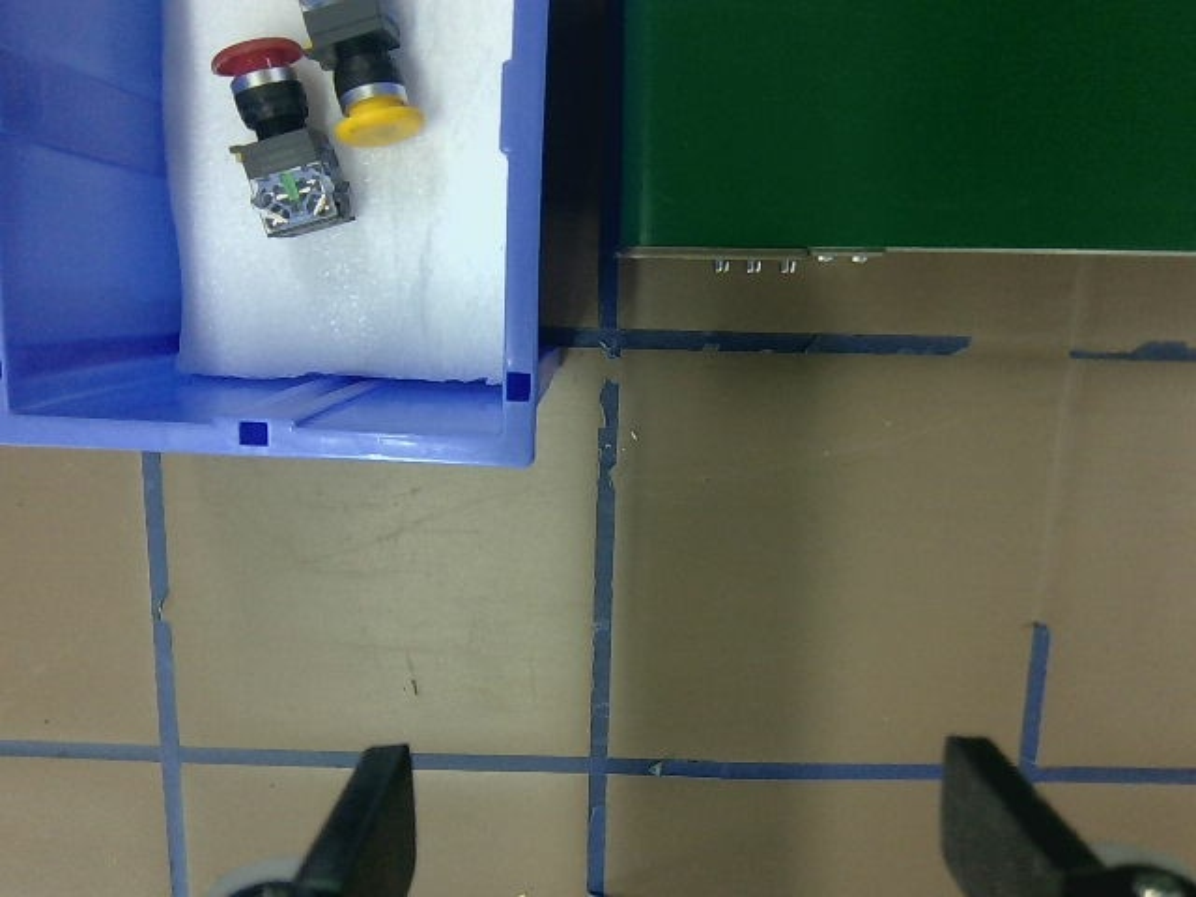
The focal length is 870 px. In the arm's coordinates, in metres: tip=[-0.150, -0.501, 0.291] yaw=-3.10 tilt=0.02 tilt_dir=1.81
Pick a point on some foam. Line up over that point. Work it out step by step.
Foam: pixel (393, 294)
Going straight down, the gripper lands at: (628, 485)
Error right in the picture ≈ -0.108 m
Error up in the picture ≈ 0.099 m
Picture right, in the arm's axes = (cos(yaw), sin(yaw)) = (cos(-3.10), sin(-3.10)) = (-0.999, -0.042)
Picture up, in the arm's axes = (-sin(yaw), cos(yaw)) = (0.042, -0.999)
Move = error right * picture right + error up * picture up = -0.108 * (-0.999, -0.042) + 0.099 * (0.042, -0.999) = (0.112, -0.094) m
Target = tip + move = (-0.150, -0.501) + (0.112, -0.094) = (-0.038, -0.595) m
Distance to move = sqrt(0.112^2 + (-0.094)^2) = 0.146 m
Lined up before the move (within 0.02 m)? 0.146 >= 0.02, so no
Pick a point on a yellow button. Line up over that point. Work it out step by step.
Yellow button: pixel (380, 120)
Going straight down, the gripper lands at: (628, 485)
Error right in the picture ≈ -0.104 m
Error up in the picture ≈ 0.170 m
Picture right, in the arm's axes = (cos(yaw), sin(yaw)) = (cos(-3.10), sin(-3.10)) = (-0.999, -0.042)
Picture up, in the arm's axes = (-sin(yaw), cos(yaw)) = (0.042, -0.999)
Move = error right * picture right + error up * picture up = -0.104 * (-0.999, -0.042) + 0.170 * (0.042, -0.999) = (0.111, -0.165) m
Target = tip + move = (-0.150, -0.501) + (0.111, -0.165) = (-0.039, -0.666) m
Distance to move = sqrt(0.111^2 + (-0.165)^2) = 0.199 m
Lined up before the move (within 0.02 m)? 0.199 >= 0.02, so no
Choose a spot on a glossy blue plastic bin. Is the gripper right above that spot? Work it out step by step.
Glossy blue plastic bin: pixel (88, 253)
Going straight down, the gripper lands at: (628, 485)
Error right in the picture ≈ -0.224 m
Error up in the picture ≈ 0.117 m
Picture right, in the arm's axes = (cos(yaw), sin(yaw)) = (cos(-3.10), sin(-3.10)) = (-0.999, -0.042)
Picture up, in the arm's axes = (-sin(yaw), cos(yaw)) = (0.042, -0.999)
Move = error right * picture right + error up * picture up = -0.224 * (-0.999, -0.042) + 0.117 * (0.042, -0.999) = (0.229, -0.107) m
Target = tip + move = (-0.150, -0.501) + (0.229, -0.107) = (0.079, -0.608) m
Distance to move = sqrt(0.229^2 + (-0.107)^2) = 0.253 m
Lined up (within 0.02 m)? 0.253 >= 0.02, so no
